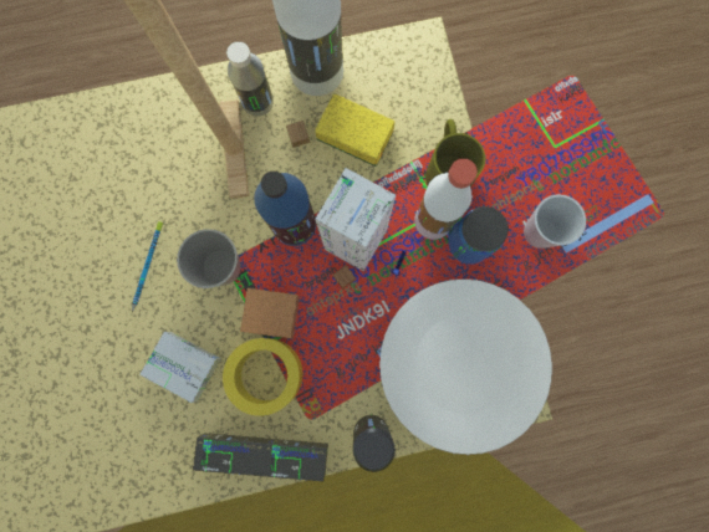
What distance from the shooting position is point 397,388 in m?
0.754

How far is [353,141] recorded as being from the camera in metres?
0.794

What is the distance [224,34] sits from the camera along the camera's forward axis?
1.727 meters

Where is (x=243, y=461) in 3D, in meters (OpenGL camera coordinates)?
(-0.156, -0.275, -0.716)

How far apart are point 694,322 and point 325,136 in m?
1.404

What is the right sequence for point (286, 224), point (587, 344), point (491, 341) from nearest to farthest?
point (286, 224), point (491, 341), point (587, 344)

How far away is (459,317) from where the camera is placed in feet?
2.564

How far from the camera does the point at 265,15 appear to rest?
1.737 meters

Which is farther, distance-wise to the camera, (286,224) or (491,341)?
(491,341)

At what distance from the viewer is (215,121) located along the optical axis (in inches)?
27.35

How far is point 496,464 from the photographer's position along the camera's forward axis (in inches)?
47.41

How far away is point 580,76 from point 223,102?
135.0cm

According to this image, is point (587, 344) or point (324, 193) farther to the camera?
point (587, 344)

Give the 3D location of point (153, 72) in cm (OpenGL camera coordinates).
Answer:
(-65.8, 63.4, -170.6)

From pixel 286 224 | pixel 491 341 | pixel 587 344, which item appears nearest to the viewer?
pixel 286 224

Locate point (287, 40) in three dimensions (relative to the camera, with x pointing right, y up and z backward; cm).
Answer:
(-9.1, 31.0, -71.1)

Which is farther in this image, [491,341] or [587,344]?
[587,344]

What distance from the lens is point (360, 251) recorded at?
0.653 m

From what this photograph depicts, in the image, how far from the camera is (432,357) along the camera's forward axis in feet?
2.534

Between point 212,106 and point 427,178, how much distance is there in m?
0.336

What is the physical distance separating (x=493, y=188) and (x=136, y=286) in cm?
58.1

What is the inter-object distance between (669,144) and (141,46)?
69.72 inches

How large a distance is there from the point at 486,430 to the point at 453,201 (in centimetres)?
34.8
